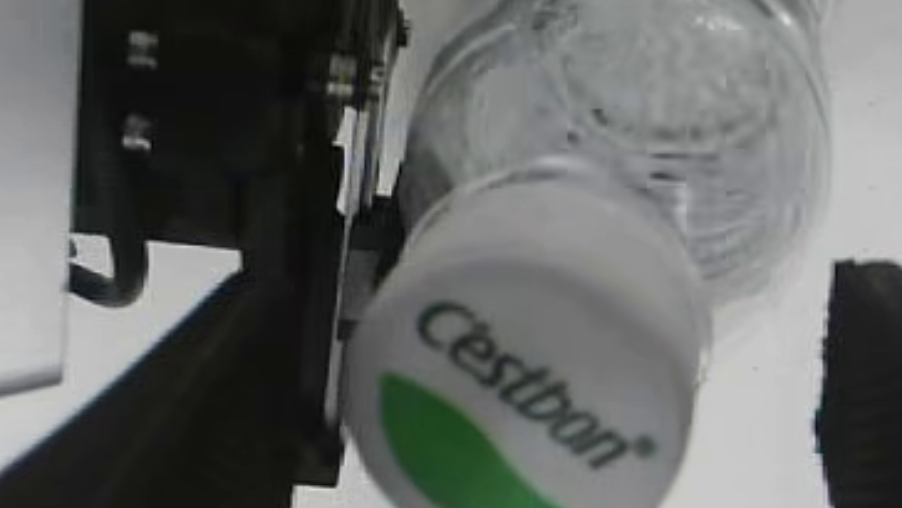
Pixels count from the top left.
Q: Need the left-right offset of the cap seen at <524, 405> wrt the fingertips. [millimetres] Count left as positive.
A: 3
